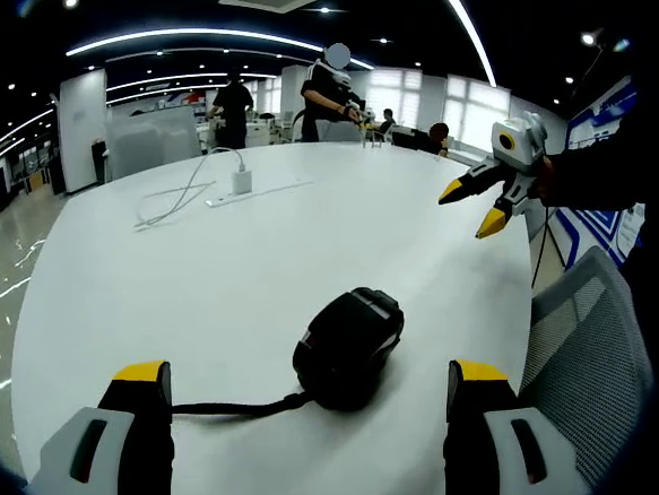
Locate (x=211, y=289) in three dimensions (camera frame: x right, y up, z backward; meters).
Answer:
(-0.141, -0.051, -0.260)

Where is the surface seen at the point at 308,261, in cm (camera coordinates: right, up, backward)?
(-3.0, -2.0, -33.2)

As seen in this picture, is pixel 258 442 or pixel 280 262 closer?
pixel 258 442

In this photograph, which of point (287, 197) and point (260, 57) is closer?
point (287, 197)

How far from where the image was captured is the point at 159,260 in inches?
11.49

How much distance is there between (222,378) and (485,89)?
20.483ft

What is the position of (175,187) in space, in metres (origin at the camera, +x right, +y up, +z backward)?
(-0.433, 0.176, -0.562)

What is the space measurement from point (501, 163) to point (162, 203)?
679 mm

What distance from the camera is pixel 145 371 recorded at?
72 mm

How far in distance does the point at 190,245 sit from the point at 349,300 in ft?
0.975

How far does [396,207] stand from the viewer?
0.547 metres

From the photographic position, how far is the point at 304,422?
14.7 cm

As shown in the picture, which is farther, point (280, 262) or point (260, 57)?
point (260, 57)

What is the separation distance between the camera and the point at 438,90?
4436 mm

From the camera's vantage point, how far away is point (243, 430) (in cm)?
13.2

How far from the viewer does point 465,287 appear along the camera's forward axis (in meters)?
0.314

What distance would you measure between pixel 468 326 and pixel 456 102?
605.3cm

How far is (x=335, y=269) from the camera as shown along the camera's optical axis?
323 millimetres

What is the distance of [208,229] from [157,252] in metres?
0.101

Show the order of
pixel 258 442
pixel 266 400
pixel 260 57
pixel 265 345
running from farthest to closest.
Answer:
pixel 260 57
pixel 265 345
pixel 266 400
pixel 258 442

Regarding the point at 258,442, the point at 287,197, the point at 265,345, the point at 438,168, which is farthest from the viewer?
the point at 438,168

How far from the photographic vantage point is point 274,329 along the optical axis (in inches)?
8.93

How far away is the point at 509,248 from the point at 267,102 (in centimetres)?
676.2
